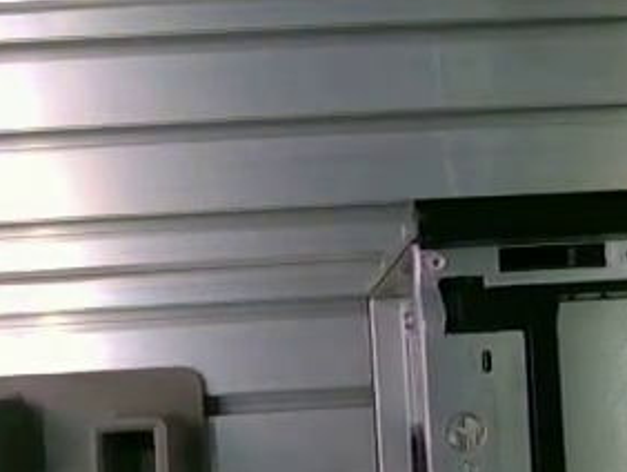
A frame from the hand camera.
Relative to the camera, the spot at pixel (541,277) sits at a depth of 21.7 cm.
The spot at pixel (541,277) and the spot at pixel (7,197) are 25.9 cm apart.
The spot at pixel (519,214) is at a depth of 21.7 cm.
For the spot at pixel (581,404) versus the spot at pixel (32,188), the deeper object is the spot at pixel (32,188).
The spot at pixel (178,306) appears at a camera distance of 38.3 cm.
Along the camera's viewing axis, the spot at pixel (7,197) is 39.1 cm out.
